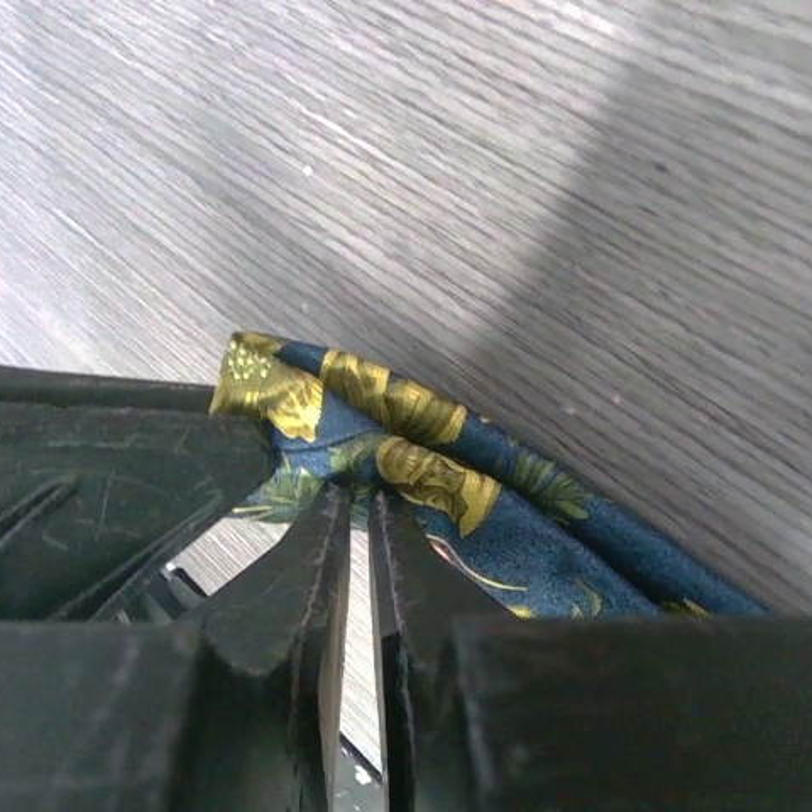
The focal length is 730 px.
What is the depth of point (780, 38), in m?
0.08
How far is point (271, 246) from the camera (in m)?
0.16
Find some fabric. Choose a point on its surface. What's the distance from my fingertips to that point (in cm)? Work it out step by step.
Where the fingertips would meet: at (356, 504), depth ≈ 14.9 cm
Fabric: at (562, 554), depth ≈ 12.3 cm
Ahead = object depth - fingertip depth = 12.3 - 14.9 = -2.6 cm
Right of the fingertips ≈ 3.5 cm
Down from the fingertips ≈ 0.5 cm
Straight-line distance = √(ahead² + right² + down²) = √((-2.6)² + 3.5² + 0.5²) = 4.4 cm
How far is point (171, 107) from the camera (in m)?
0.16
